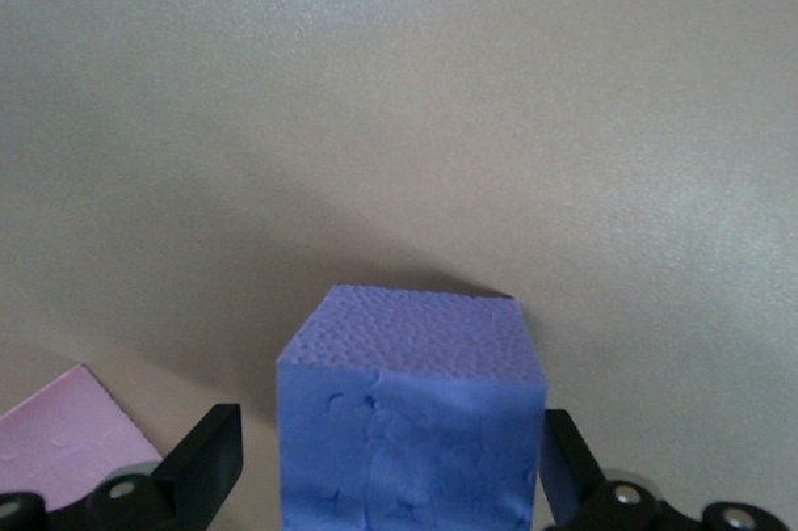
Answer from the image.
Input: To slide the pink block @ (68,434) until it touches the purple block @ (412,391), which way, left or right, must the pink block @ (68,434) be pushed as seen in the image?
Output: right
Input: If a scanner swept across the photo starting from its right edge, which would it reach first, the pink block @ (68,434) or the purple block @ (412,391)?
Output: the purple block
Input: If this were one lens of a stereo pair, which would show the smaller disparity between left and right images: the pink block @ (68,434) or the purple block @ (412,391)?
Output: the pink block
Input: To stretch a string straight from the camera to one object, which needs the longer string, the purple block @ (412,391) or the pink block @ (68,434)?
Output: the pink block
